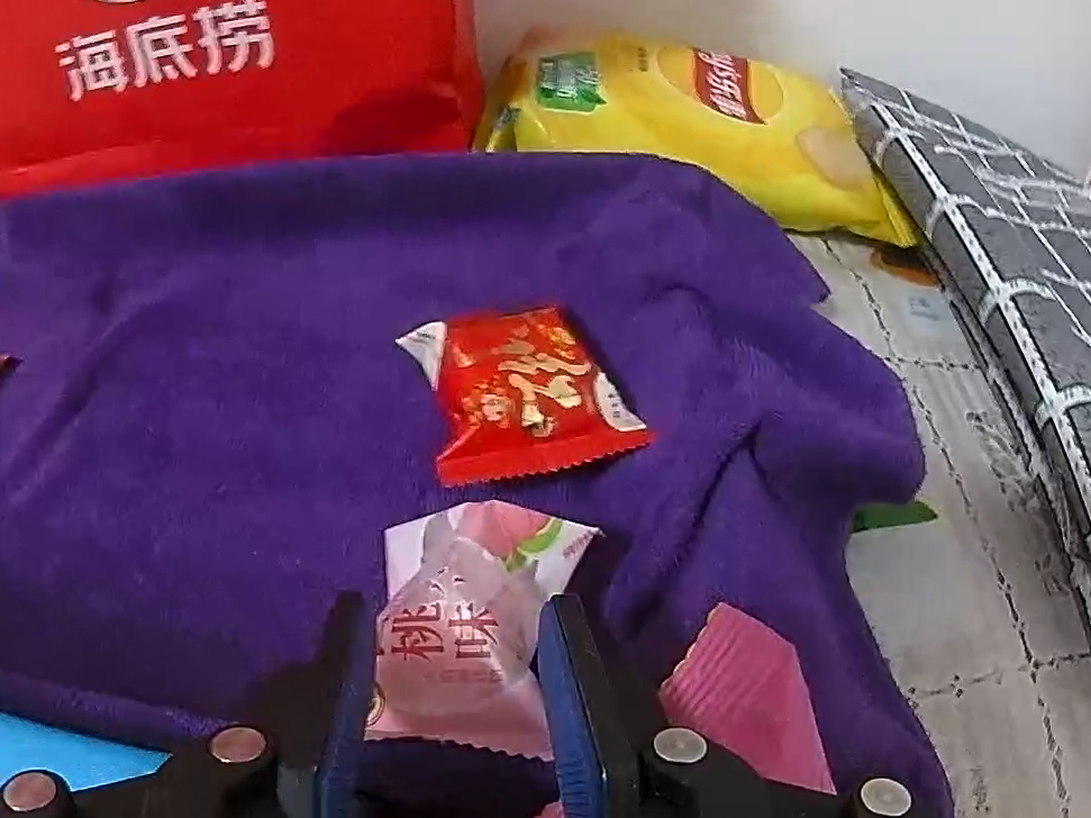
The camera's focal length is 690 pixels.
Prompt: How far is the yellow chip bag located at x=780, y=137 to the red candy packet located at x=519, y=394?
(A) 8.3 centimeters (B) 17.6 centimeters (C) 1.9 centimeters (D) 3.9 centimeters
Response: (B)

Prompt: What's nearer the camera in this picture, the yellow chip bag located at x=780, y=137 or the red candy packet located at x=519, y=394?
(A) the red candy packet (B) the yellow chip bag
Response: (A)

